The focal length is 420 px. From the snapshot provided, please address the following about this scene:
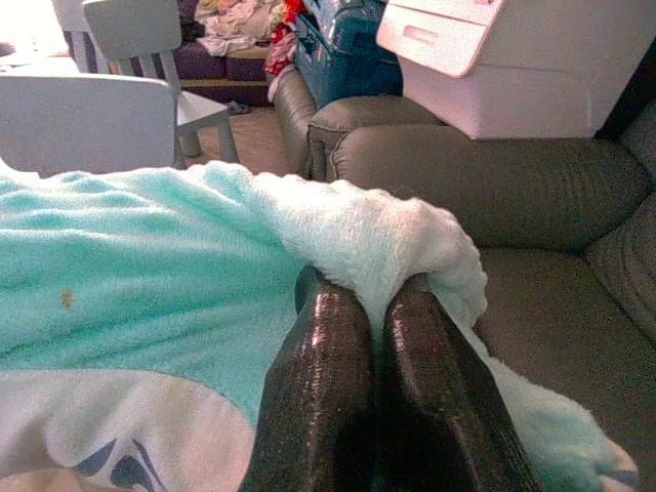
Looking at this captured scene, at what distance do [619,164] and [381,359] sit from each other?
987 mm

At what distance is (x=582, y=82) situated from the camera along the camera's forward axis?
814 mm

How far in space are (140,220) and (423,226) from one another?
76 mm

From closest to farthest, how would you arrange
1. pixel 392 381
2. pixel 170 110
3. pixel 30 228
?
pixel 392 381 < pixel 30 228 < pixel 170 110

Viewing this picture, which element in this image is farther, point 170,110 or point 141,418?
point 170,110

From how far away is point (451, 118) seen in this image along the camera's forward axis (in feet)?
2.816

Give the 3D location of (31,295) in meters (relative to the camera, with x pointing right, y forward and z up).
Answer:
(-0.071, 0.102, -0.013)

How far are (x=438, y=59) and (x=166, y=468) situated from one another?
0.823 meters

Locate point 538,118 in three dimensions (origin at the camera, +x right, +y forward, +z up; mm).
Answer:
(434, 833, 249)

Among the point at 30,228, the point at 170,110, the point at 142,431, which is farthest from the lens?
the point at 170,110

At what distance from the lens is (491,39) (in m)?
0.681

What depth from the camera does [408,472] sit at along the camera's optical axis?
0.206 ft

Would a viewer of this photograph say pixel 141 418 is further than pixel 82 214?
No

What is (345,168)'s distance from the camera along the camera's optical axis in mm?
782

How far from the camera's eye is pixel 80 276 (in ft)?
0.342

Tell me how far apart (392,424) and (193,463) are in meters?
0.048

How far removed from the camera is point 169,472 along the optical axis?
8.9 cm

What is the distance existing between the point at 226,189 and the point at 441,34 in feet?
2.581

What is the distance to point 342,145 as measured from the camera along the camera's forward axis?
831 millimetres

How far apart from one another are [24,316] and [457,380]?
3.89 inches

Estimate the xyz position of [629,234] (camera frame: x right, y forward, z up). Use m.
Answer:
(0.568, 0.765, 0.015)

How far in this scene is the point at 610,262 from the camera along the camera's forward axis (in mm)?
773
